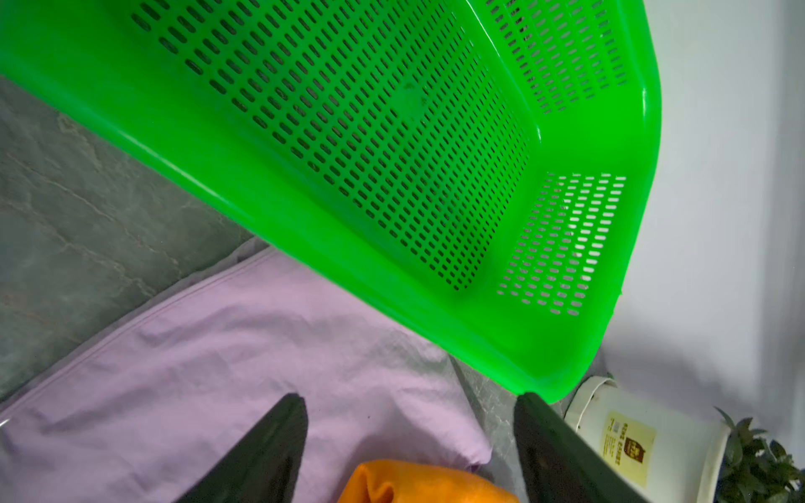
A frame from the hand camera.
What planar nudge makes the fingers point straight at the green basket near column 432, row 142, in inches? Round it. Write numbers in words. Right: one inch and up: two inches.
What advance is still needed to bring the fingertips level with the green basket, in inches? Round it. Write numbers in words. Seven inches.
